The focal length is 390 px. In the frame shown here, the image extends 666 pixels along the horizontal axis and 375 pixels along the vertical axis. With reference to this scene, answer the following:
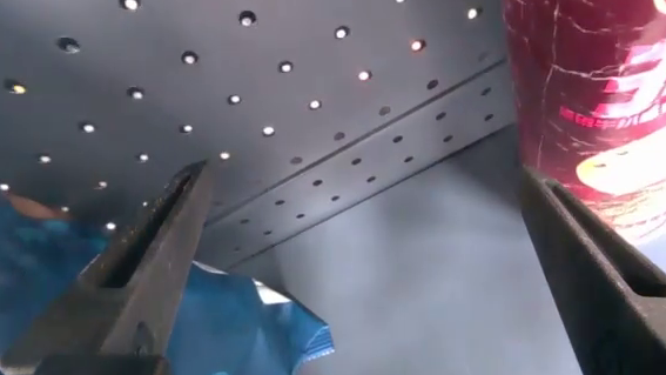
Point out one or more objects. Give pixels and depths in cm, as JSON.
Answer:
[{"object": "perforated back panel", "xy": [251, 62], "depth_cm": 13.7}]

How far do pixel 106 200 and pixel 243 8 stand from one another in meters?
0.11

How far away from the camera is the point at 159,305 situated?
8.5 cm

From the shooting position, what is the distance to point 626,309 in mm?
74

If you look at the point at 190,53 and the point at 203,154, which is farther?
the point at 203,154

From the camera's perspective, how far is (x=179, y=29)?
12.1cm

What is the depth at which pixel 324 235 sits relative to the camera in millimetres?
226

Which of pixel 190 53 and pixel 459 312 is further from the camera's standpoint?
pixel 459 312

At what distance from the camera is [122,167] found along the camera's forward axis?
0.16m

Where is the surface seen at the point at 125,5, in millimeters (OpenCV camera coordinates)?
(-60, -52, 111)

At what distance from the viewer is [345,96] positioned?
162 millimetres

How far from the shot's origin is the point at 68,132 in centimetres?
13.9

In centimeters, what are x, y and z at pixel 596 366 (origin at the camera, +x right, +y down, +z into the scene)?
(5.8, 3.9, 8.3)

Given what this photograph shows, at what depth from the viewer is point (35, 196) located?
0.16 m

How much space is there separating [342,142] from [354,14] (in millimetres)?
62

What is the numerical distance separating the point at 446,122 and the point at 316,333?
0.426 feet

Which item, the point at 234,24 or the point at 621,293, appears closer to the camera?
the point at 621,293

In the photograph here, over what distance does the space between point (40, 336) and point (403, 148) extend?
0.546 ft
